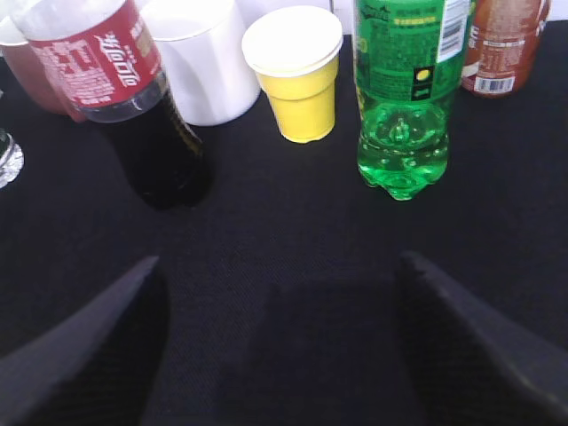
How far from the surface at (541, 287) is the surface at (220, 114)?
10.0 inches
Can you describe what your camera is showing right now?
A dark tabletop with bottles and cups lined up toward the back, and two blurry dark shapes in the foreground that are probably my gripper's fingers.
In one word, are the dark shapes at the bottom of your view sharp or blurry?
Blurry
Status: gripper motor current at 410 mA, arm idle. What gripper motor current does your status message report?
The gripper motor current is reported as 410 mA.
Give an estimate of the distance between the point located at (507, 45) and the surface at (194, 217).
9.6 inches
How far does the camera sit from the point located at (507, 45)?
11.6 inches
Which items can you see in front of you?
I can see a cola bottle with a red label, a green bottle, a yellow cup with a pale lid or rim, white and red cup-like containers, and part of a reddish-brown container with a barcode.
